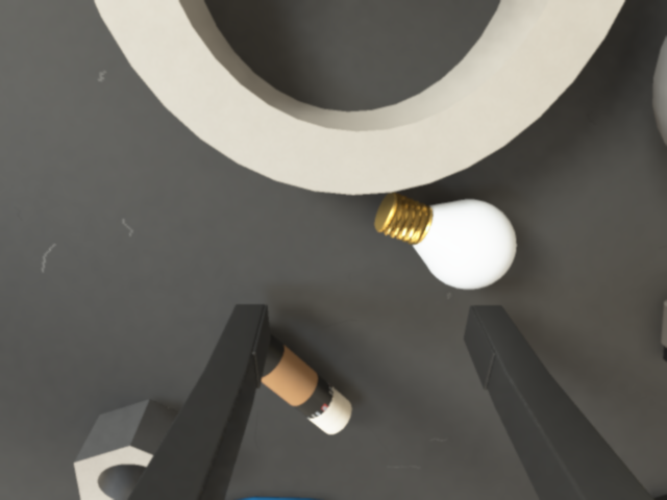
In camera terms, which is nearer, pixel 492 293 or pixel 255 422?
pixel 492 293

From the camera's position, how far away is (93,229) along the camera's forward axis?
12.3cm

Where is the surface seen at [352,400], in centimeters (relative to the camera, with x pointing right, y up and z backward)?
(0.8, -6.1, -16.4)

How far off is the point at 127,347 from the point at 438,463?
0.469 feet

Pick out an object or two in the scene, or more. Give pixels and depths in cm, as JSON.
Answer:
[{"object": "bulb", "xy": [452, 238], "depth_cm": 10.6}, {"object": "nut", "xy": [120, 446], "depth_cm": 14.1}, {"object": "battery", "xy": [304, 389], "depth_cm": 14.1}]

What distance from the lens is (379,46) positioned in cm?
10.3

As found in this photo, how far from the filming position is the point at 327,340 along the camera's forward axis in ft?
0.486

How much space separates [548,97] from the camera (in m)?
0.088

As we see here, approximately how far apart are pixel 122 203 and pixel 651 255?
0.172 metres

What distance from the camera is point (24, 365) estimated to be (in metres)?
0.146

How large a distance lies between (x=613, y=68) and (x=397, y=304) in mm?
92

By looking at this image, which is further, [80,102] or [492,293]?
[492,293]

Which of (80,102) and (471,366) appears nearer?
(80,102)

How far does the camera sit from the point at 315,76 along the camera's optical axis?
0.106 meters

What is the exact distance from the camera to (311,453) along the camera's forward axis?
0.586 ft

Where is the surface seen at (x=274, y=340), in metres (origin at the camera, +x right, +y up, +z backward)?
(-0.020, -0.031, -0.138)

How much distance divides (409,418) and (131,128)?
14.8 centimetres

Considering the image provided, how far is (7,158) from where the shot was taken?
0.365 feet
